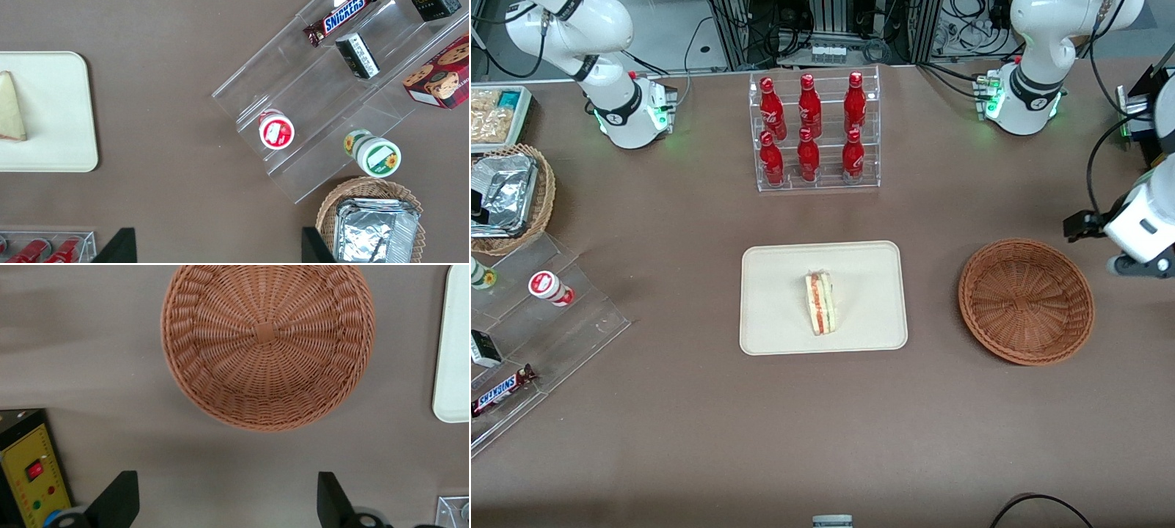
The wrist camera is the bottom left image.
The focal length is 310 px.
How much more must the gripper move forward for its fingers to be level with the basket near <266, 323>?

Close to 308 millimetres.

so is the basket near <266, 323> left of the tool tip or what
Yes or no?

No.

